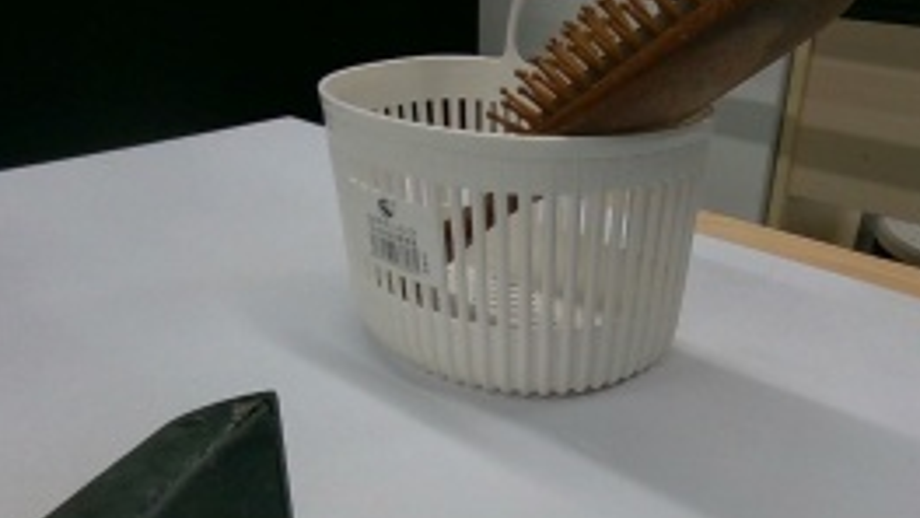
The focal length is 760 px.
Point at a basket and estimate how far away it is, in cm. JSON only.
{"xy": [515, 232], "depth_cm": 25.3}
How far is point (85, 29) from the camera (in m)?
1.245
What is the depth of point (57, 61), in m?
1.229
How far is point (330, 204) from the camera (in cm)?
47.4
